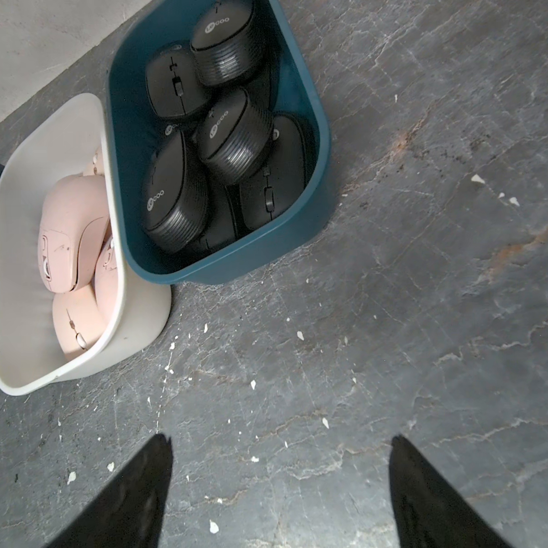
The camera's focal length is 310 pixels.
(1) right shift needed to reach the teal bin at (135, 130)?
A. Yes
B. No
Solution: B. No
(2) How far should the end effector advance along its axis to be level with the white bin at (29, 362)?
A. 104 millimetres
B. 71 millimetres
C. 49 millimetres
D. 153 millimetres
Solution: D. 153 millimetres
(3) How far is the black mouse at (178, 94) from the tool's pointing line, up or down, in the wrist camera image?
A. 99 millimetres up
B. 99 millimetres down
Solution: A. 99 millimetres up
(4) How far should I advance the hand so its fingertips are level with the black mouse at (178, 94)?
A. 231 millimetres
B. 559 millimetres
C. 359 millimetres
D. 148 millimetres
Solution: A. 231 millimetres
(5) Lateral offset direction of the black mouse at (178, 94) relative to the TCP: left or right?
A. right
B. left
Solution: B. left
